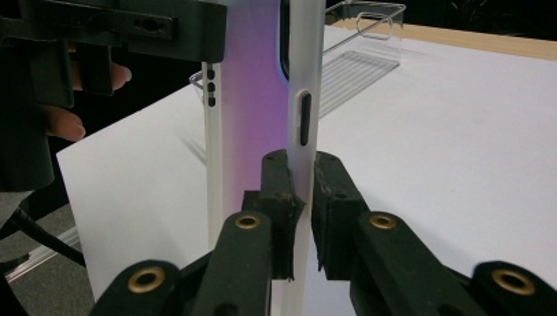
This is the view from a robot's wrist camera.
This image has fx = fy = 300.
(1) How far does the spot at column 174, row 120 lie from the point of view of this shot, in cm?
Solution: 41.2 cm
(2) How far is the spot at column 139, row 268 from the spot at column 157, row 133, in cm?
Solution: 36.7 cm
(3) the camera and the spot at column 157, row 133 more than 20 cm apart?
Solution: Yes
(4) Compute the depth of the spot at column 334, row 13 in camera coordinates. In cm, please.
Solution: 40.8 cm
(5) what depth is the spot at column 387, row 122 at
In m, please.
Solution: 0.313 m
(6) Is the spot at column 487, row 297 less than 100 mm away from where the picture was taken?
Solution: Yes
